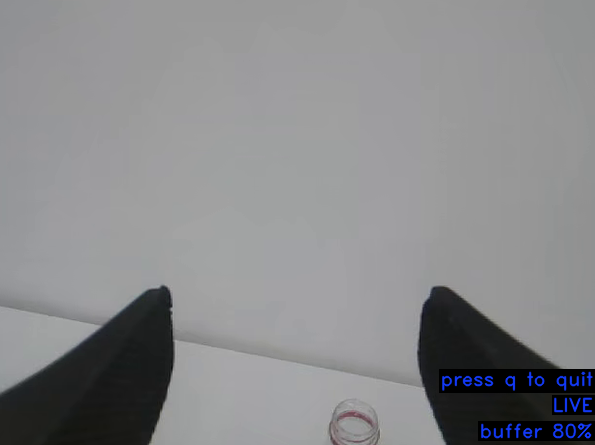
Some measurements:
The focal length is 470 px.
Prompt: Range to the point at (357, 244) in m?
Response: 0.556 m

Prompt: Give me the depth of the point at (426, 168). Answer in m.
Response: 0.505 m

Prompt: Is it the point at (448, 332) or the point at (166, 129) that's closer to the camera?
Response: The point at (448, 332)

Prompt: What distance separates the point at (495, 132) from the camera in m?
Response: 0.478 m

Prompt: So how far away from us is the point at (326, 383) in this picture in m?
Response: 0.611 m

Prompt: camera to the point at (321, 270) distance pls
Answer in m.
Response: 0.584 m

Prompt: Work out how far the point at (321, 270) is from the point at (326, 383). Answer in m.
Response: 0.148 m

